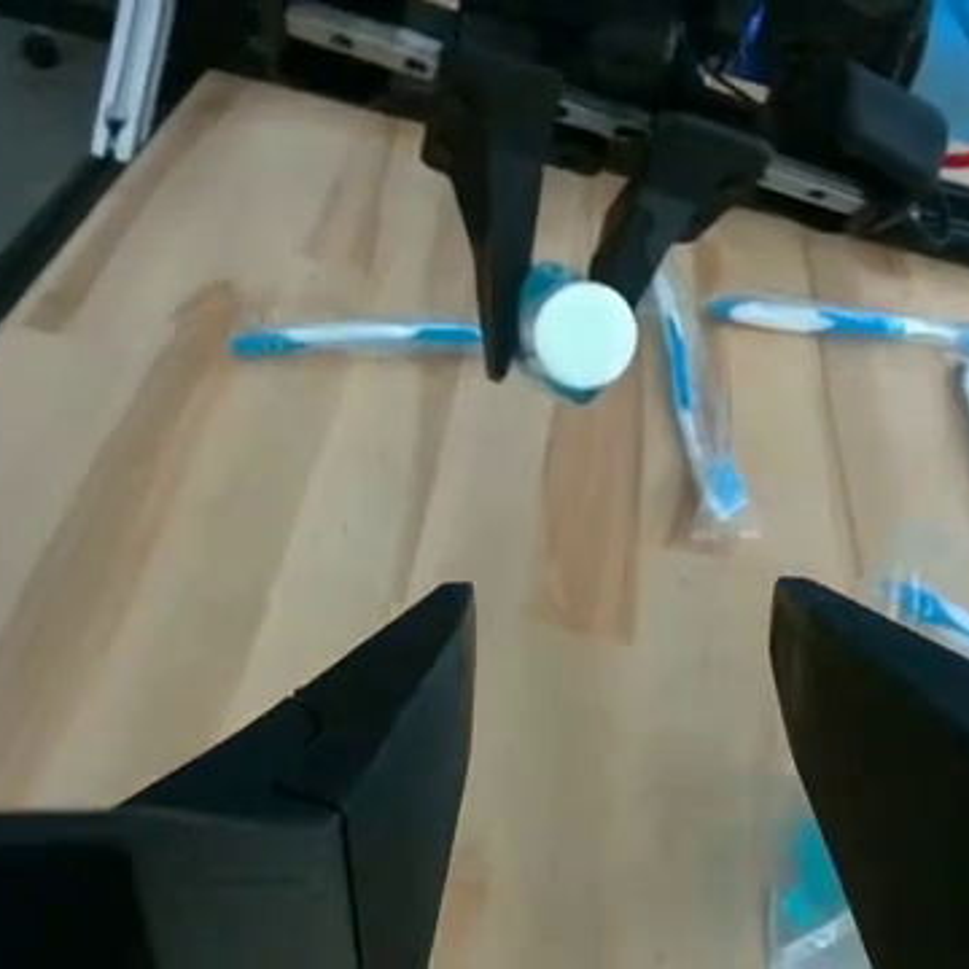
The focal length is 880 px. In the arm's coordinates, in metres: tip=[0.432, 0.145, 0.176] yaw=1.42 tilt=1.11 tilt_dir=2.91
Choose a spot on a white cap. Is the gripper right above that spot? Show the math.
White cap: at (582, 335)
Where the gripper would land: below the picture
Offset right in the picture ≈ -0.002 m
Offset up in the picture ≈ 0.088 m
Picture right, in the arm's axes = (cos(yaw), sin(yaw)) = (cos(1.42), sin(1.42)) = (0.150, 0.989)
Picture up, in the arm's axes = (-sin(yaw), cos(yaw)) = (-0.989, 0.150)
Move = offset right * picture right + offset up * picture up = -0.002 * (0.150, 0.989) + 0.088 * (-0.989, 0.150) = (-0.087, 0.011) m
Target = tip + move = (0.432, 0.145) + (-0.087, 0.011) = (0.345, 0.156) m
Length of the move = sqrt((-0.087)^2 + 0.011^2) = 0.088 m
Lined up (within 0.02 m)? 0.088 >= 0.02, so no
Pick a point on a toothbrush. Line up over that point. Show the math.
Toothbrush: at (792, 318)
Where the gripper would land: below the picture
Offset right in the picture ≈ 0.147 m
Offset up in the picture ≈ 0.325 m
Picture right, in the arm's axes = (cos(yaw), sin(yaw)) = (cos(1.42), sin(1.42)) = (0.150, 0.989)
Picture up, in the arm's axes = (-sin(yaw), cos(yaw)) = (-0.989, 0.150)
Move = offset right * picture right + offset up * picture up = 0.147 * (0.150, 0.989) + 0.325 * (-0.989, 0.150) = (-0.299, 0.194) m
Target = tip + move = (0.432, 0.145) + (-0.299, 0.194) = (0.133, 0.339) m
Length of the move = sqrt((-0.299)^2 + 0.194^2) = 0.356 m
Lined up to begin with (within 0.02 m)? 0.356 >= 0.02, so no
